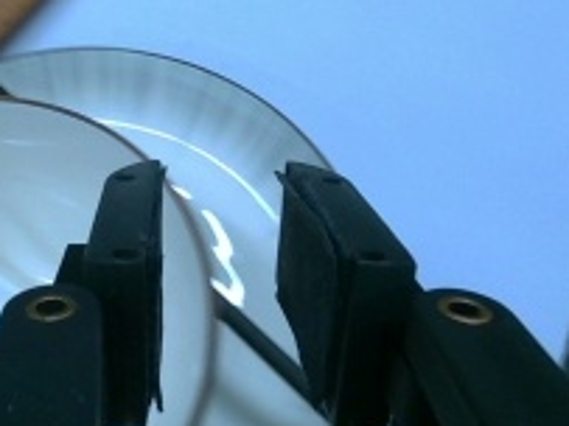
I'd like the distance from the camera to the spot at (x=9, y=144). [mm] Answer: 151
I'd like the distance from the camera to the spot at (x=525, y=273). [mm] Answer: 245
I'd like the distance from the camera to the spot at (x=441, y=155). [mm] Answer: 260
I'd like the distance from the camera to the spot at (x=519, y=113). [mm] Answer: 279
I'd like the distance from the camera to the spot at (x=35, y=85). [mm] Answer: 207
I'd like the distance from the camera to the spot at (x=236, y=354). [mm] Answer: 191
